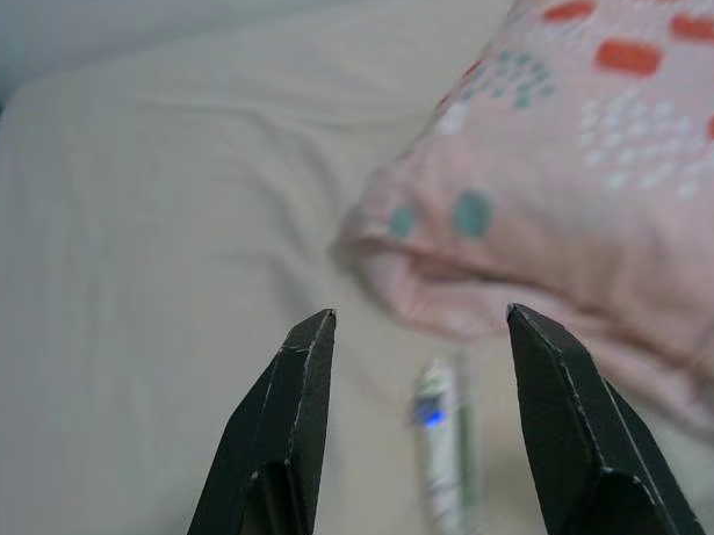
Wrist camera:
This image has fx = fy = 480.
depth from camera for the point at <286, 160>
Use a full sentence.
Judging by eye, the point at <286, 160> is 0.610 m from the camera.
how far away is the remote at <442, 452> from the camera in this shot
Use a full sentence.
The distance from the camera to the remote at <442, 452> comes out to 0.366 m.
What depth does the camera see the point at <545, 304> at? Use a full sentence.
In this image, the depth of the point at <545, 304> is roughly 0.420 m.
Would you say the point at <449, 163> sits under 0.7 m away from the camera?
Yes
